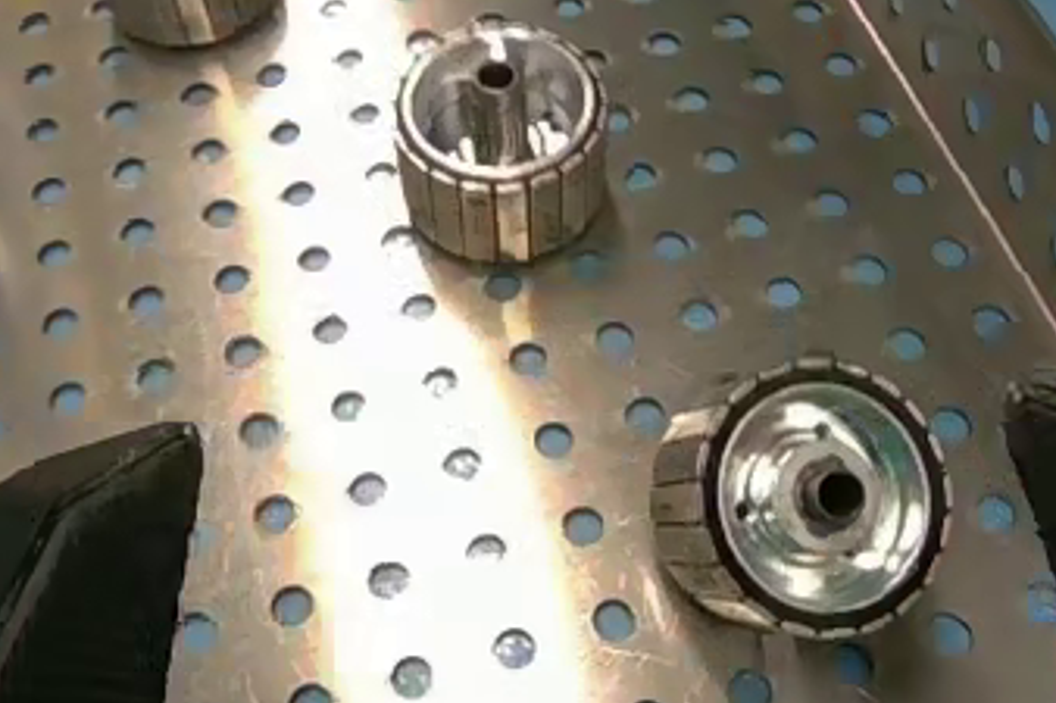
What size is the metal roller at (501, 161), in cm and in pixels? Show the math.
Physical size ≈ 3.9 cm
Endpoints: (501, 26), (501, 260)
Size in the image = 260 - 26 = 234 px
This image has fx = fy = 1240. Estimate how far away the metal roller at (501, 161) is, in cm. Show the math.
Distance = focal length · physical size / size in the image = 1240 · 3.9 / 234 = 20.7 cm
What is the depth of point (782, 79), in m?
0.229
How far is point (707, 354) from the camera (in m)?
0.200
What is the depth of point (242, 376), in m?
0.201
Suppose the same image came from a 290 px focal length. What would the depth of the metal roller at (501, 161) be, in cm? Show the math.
Distance = focal length · physical size / size in the image = 290 · 3.9 / 234 = 4.8 cm
